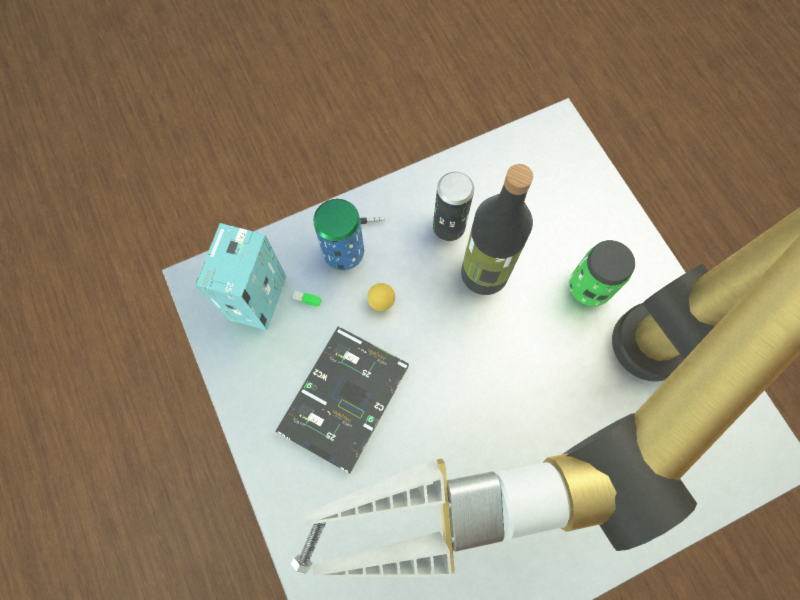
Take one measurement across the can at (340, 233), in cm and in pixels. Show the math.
Real size ≈ 6.2 cm
Opposite edges: (318, 239), (361, 229)
Size in the image = √((361 - 318)² + (239 - 229)²) = 44 px
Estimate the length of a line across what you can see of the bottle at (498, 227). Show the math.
Real size ≈ 7.2 cm
Opposite edges: (474, 216), (526, 241)
Size in the image = √((526 - 474)² + (241 - 216)²) = 58 px
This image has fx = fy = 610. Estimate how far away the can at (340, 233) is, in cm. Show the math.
Depth = focal length × real size / size in the image = 610 × 6.2 / 44 = 86.0 cm
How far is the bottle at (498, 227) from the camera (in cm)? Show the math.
Depth = focal length × real size / size in the image = 610 × 7.2 / 58 = 75.7 cm
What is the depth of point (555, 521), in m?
0.551
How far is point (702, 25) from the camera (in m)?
2.088
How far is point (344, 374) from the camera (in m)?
0.901
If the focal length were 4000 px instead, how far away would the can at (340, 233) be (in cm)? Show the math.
Depth = focal length × real size / size in the image = 4000 × 6.2 / 44 = 563.6 cm
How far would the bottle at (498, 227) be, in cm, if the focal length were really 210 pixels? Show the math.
Depth = focal length × real size / size in the image = 210 × 7.2 / 58 = 26.1 cm
